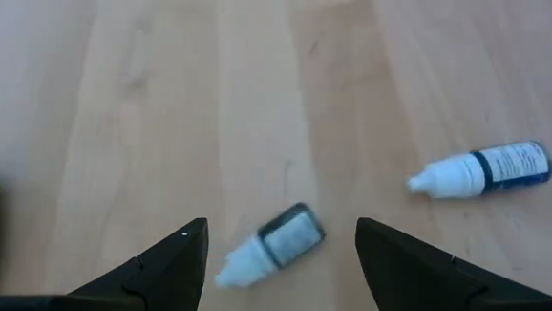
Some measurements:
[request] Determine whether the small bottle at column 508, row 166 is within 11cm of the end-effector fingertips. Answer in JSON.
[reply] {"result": true}
